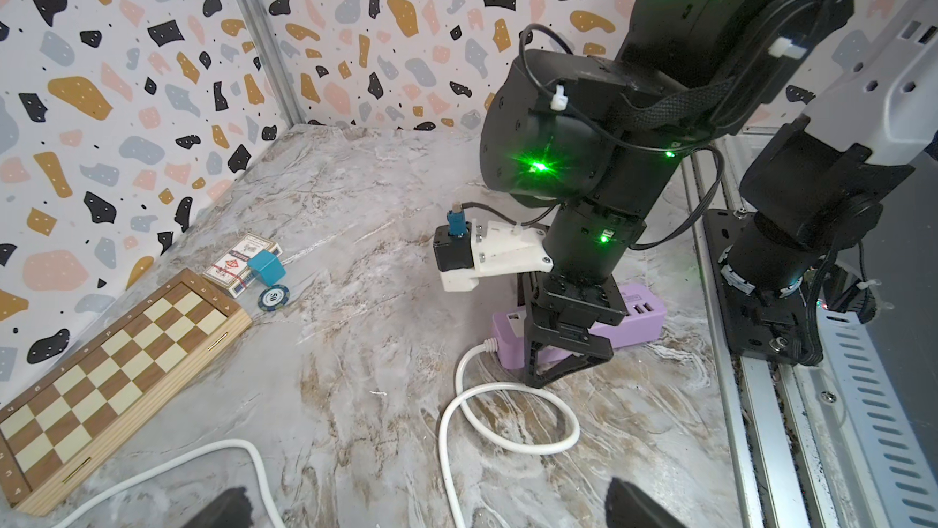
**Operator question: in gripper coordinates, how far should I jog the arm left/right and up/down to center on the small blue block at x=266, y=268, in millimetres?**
206 millimetres left, then 85 millimetres down.

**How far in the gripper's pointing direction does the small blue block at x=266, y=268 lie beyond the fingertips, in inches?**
14.2 inches.

